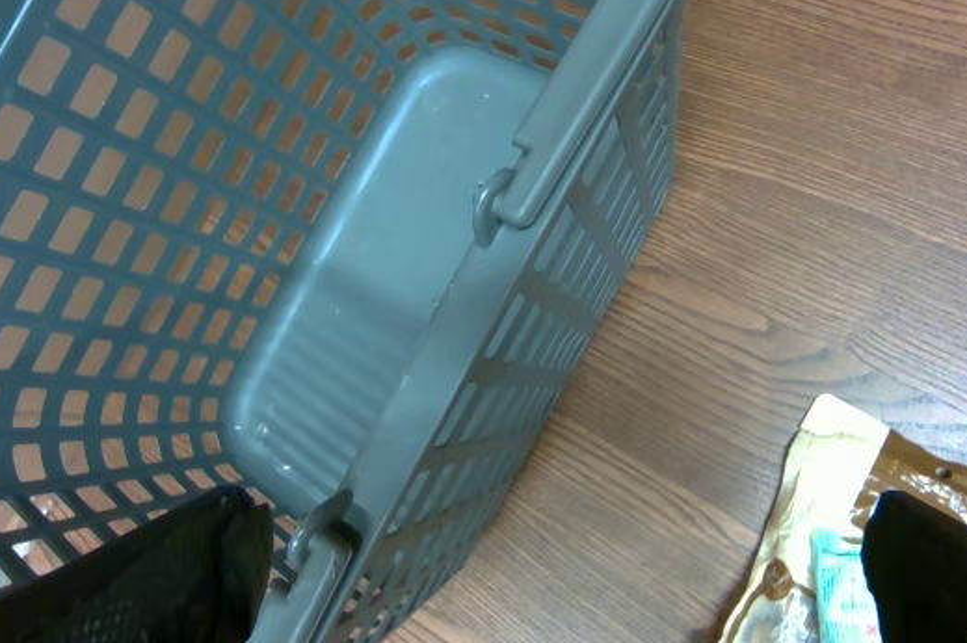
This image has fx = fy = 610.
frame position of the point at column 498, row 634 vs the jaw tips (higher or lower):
lower
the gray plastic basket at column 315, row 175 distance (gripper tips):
16 inches
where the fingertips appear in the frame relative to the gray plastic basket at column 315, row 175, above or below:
below
